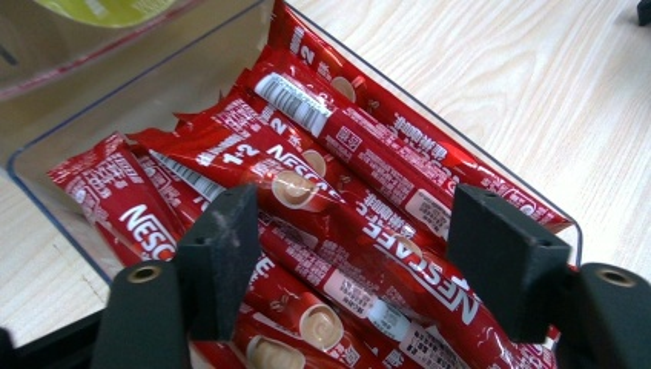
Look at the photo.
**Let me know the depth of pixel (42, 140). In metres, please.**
0.108 metres

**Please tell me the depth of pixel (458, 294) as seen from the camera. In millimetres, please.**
92 millimetres

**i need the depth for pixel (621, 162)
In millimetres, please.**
209 millimetres

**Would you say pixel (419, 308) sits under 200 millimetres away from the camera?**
yes

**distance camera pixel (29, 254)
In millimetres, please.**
170 millimetres

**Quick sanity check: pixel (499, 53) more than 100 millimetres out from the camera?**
yes

